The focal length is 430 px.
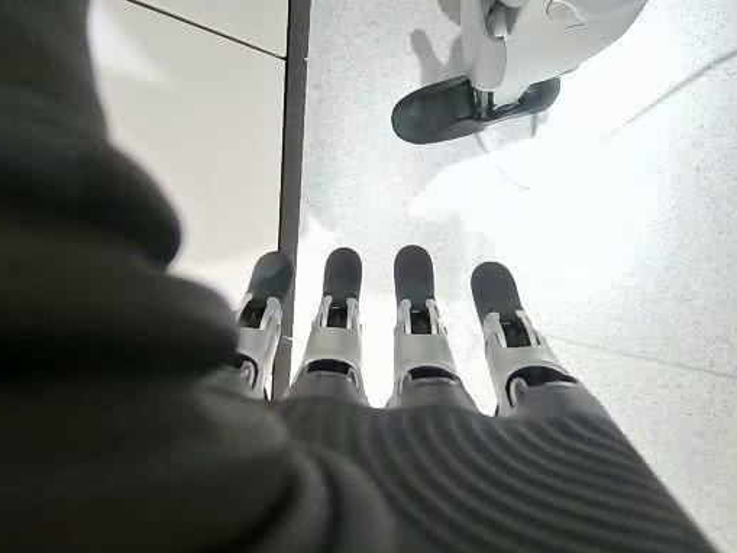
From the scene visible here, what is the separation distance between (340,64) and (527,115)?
226mm

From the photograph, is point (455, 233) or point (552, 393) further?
point (455, 233)

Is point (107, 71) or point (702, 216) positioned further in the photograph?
point (702, 216)

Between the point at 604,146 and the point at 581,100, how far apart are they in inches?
2.10

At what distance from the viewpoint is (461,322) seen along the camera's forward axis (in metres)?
0.552

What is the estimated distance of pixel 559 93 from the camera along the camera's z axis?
45.9 centimetres

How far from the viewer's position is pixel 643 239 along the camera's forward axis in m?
0.464

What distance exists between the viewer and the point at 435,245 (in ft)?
1.770

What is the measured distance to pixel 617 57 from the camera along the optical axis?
43.4cm

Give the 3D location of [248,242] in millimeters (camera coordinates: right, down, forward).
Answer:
(-132, -38, 464)

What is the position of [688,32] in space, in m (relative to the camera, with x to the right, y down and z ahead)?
(0.296, -0.227, 0.411)

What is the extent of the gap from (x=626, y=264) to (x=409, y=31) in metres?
0.350

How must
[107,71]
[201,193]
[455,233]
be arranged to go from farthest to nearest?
[455,233] > [201,193] > [107,71]

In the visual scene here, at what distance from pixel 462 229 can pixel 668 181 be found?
0.204m

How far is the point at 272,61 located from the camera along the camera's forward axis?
0.454 m

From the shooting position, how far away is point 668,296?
18.43 inches

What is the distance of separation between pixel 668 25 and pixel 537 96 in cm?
12.6

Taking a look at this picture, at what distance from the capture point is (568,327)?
511 mm

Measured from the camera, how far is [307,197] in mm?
575

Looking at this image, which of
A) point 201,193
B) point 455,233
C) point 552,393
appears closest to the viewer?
point 552,393

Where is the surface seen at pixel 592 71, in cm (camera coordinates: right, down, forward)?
(22.5, -20.6, 44.4)

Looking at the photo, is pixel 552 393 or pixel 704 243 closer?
pixel 552 393

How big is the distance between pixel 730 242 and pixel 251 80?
1.635 feet
